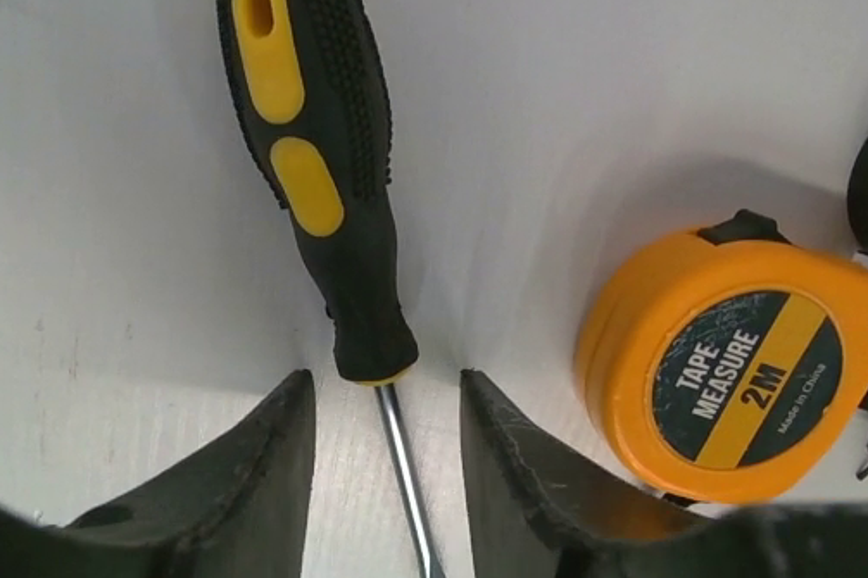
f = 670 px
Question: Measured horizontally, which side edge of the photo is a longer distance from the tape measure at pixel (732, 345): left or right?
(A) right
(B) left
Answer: (B)

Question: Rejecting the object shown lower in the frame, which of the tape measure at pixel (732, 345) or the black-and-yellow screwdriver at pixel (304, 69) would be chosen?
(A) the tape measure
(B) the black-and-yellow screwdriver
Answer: (B)

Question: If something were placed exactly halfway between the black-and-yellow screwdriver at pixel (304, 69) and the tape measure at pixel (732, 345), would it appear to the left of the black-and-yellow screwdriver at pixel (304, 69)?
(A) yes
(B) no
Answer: (B)

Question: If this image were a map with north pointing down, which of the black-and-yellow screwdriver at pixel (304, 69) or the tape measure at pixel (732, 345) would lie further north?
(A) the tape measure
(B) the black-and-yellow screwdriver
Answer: (A)

